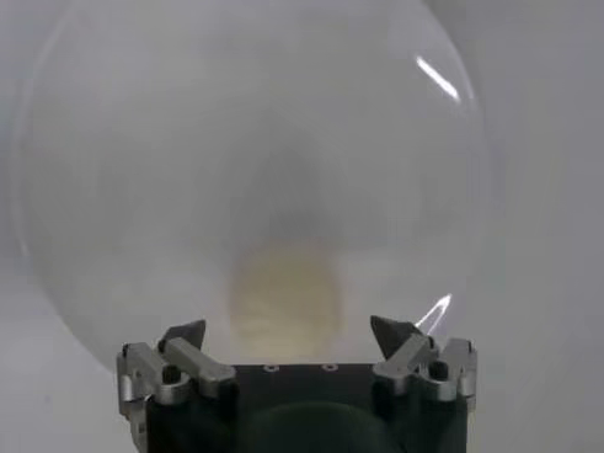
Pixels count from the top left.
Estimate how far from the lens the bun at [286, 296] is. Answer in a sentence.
From where the picture was taken, the bun at [286, 296] is about 29.3 cm away.

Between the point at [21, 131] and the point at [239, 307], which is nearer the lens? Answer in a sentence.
Between the point at [239, 307] and the point at [21, 131], the one that comes first in depth is the point at [21, 131].

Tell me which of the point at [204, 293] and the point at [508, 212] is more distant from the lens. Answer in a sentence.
Between the point at [204, 293] and the point at [508, 212], the one lying at greater depth is the point at [508, 212].

